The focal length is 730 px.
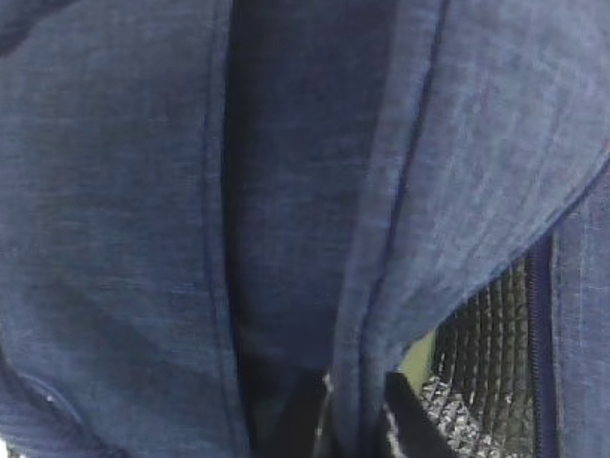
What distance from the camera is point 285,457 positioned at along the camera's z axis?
8.9 centimetres

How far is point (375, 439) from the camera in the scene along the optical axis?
0.322 feet

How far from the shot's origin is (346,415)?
10.1 cm

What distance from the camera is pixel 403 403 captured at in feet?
0.337

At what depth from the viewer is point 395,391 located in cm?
10.6

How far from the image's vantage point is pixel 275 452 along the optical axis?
0.090 m

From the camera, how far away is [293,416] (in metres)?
0.099
